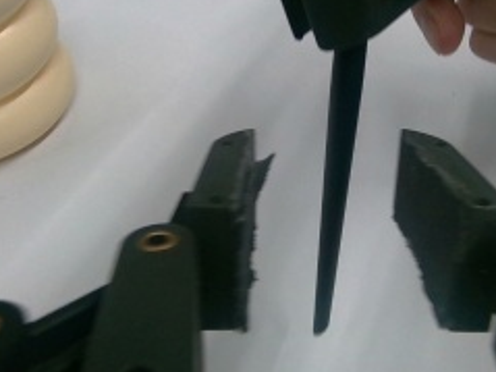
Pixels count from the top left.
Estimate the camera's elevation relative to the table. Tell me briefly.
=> The camera is 18.4 cm above the table.
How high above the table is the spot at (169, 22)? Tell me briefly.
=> Relative to the table, the height of the spot at (169, 22) is 0.0 cm.
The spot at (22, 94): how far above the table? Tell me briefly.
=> Measured up from the table, the spot at (22, 94) is at 3.3 cm.
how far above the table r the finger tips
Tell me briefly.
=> The fingertips are 9.8 cm off the table.
